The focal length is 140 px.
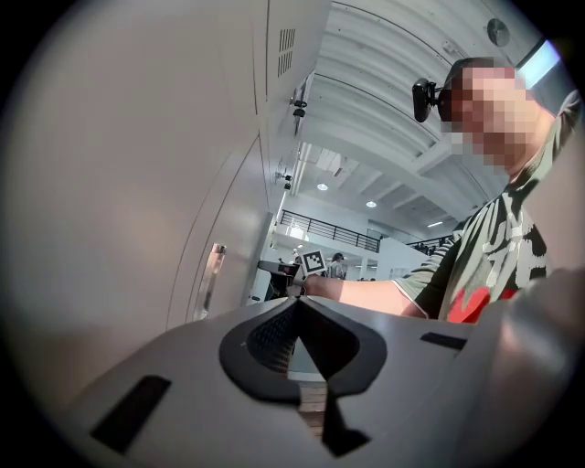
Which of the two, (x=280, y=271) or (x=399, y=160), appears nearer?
(x=280, y=271)

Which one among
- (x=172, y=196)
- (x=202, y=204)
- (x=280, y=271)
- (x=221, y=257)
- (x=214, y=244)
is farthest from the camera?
(x=280, y=271)

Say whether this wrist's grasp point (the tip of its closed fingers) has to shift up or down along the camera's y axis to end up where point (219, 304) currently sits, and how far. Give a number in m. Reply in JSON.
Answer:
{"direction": "down", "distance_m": 0.070}

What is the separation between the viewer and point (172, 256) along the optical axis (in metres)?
0.079

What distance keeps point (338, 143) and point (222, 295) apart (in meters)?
1.770

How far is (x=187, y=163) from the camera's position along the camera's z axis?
70 millimetres

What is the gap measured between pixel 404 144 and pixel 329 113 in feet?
3.336

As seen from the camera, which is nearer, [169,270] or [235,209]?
[169,270]

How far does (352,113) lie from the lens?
1.196m

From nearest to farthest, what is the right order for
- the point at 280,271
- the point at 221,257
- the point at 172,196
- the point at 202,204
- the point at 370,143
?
the point at 172,196 → the point at 202,204 → the point at 221,257 → the point at 280,271 → the point at 370,143

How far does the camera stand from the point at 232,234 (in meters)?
0.190

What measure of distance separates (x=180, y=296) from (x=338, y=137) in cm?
177.6

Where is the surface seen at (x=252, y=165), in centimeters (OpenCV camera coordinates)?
(-5.7, -9.5, 18.3)

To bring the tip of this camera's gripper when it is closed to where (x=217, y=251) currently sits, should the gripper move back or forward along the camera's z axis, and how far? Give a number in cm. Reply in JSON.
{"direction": "forward", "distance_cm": 4.4}

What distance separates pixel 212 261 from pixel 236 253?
86 mm

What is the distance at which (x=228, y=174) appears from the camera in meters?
0.128

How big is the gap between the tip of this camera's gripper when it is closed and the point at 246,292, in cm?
38.2

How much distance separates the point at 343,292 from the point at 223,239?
0.352 metres

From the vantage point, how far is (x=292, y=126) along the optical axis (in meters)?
0.362

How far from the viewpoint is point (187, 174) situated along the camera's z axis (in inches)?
2.91

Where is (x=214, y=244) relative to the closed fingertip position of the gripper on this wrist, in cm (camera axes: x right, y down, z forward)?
(-9.5, -3.9, 3.2)

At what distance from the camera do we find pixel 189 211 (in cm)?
8.8

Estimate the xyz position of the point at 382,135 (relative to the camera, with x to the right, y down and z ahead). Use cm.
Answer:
(109.7, -117.6, 130.7)

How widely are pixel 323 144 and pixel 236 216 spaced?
1.709 metres

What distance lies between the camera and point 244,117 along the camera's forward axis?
0.360ft

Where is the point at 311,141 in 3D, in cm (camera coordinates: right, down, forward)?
(22.6, -109.1, 147.8)

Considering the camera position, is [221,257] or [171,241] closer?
[171,241]
